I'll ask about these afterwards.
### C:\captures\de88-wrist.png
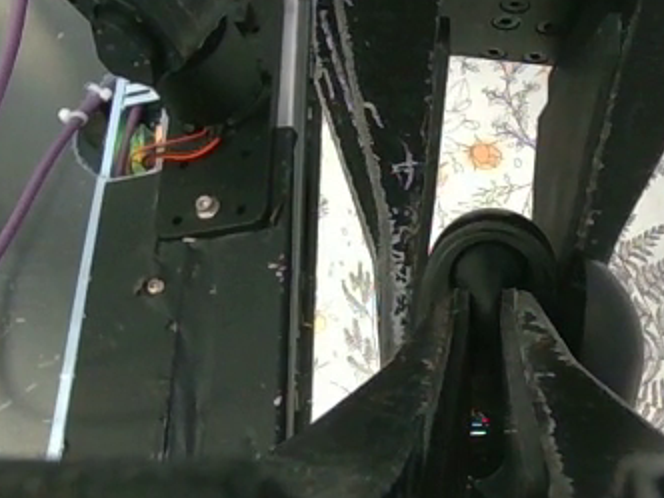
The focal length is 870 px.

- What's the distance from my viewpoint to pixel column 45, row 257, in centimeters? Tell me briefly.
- Around 56.4 cm.
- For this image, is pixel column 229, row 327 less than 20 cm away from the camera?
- no
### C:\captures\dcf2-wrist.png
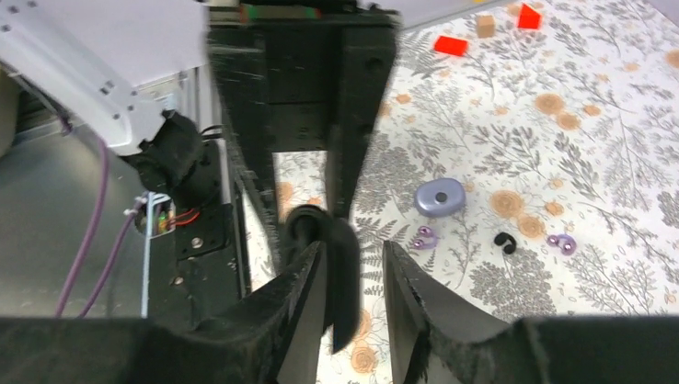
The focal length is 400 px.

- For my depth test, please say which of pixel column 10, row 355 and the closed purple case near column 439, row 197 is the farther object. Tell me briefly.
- Looks like the closed purple case near column 439, row 197.
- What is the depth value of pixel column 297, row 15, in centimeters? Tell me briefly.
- Close to 15.5 cm.
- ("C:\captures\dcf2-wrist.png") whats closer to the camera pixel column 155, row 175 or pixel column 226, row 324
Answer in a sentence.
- I'd say pixel column 226, row 324.
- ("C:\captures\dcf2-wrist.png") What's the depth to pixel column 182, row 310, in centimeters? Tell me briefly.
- About 49.7 cm from the camera.
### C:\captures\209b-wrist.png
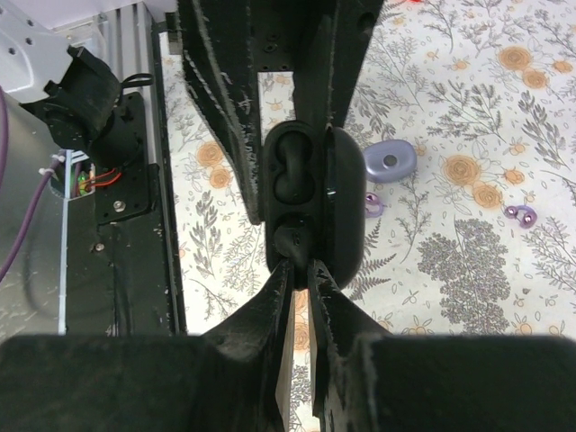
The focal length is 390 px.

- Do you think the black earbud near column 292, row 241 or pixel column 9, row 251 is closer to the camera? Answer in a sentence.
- The black earbud near column 292, row 241 is the nearer one.
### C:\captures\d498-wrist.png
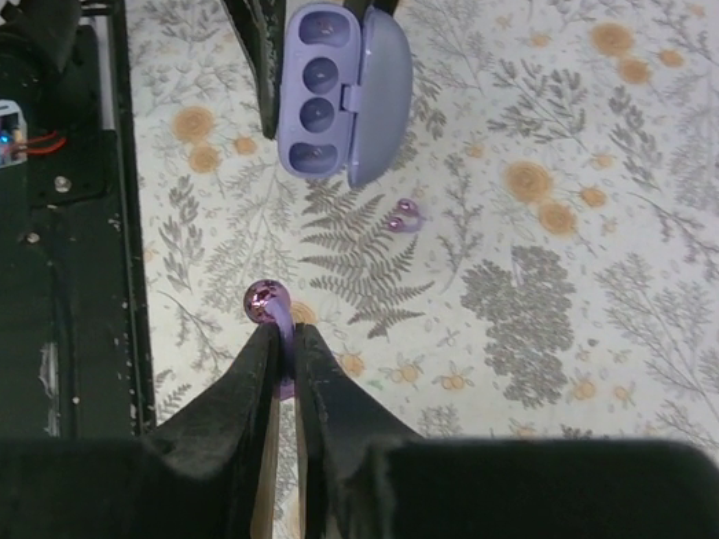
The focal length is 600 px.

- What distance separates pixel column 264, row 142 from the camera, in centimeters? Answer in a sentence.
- Its depth is about 53.5 cm.
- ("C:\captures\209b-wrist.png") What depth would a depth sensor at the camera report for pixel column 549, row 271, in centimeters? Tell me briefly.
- Around 36.9 cm.
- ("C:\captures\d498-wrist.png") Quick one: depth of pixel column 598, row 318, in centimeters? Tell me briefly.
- Approximately 48.8 cm.
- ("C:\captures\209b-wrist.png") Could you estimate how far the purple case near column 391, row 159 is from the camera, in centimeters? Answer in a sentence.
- The purple case near column 391, row 159 sits about 42.2 cm away.
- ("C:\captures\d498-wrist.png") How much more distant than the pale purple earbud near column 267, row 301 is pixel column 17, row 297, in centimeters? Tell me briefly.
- By about 31.3 cm.
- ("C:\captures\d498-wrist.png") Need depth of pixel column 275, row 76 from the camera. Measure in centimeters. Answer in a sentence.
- Pixel column 275, row 76 sits about 21.9 cm away.
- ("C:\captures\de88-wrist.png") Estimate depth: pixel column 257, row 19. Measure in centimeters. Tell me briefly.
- 58.9 cm.
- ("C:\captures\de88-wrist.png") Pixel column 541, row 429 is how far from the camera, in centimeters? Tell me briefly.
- About 8.8 cm from the camera.
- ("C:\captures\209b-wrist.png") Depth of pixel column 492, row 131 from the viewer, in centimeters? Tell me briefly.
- 44.4 cm from the camera.
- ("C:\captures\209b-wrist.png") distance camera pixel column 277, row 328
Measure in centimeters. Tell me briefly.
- Maybe 9.2 cm.
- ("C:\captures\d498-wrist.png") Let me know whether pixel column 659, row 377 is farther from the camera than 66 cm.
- no
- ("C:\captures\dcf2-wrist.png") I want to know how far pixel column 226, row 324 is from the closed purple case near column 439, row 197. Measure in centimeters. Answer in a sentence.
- It's about 43.5 cm.
